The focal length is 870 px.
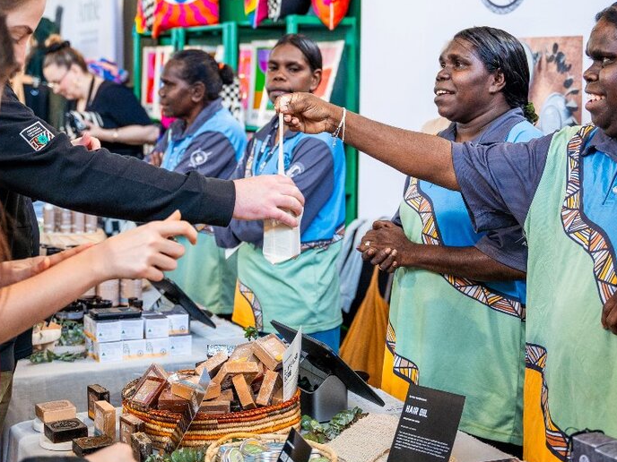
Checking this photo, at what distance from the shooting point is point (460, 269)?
2.51 m

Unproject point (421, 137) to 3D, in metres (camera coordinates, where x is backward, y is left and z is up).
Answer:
(-2.21, -0.29, 0.24)

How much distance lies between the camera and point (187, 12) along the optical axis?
620 cm

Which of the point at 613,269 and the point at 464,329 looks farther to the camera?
the point at 464,329

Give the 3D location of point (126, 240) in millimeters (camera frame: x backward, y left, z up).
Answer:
(-1269, 265, -14)

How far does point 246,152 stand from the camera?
386cm

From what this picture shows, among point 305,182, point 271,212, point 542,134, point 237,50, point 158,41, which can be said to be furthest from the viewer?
point 158,41

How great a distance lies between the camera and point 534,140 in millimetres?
2206

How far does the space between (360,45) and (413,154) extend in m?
2.72

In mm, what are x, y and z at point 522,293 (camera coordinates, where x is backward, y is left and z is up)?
(-2539, -622, -181)

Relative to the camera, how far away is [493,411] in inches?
100

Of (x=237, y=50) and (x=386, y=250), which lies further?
(x=237, y=50)

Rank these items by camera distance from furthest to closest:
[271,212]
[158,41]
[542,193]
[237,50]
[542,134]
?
[158,41]
[237,50]
[542,134]
[542,193]
[271,212]

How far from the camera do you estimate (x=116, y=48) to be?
7903 mm

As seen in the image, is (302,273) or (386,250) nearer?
(386,250)

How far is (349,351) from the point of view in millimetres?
3811

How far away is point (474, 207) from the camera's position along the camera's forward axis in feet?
7.37

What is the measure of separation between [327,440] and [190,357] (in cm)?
100

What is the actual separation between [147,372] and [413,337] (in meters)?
0.92

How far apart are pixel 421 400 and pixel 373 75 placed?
3156 millimetres

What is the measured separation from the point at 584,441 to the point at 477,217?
1044 mm

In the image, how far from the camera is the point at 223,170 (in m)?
4.37

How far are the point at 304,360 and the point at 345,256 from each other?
220cm
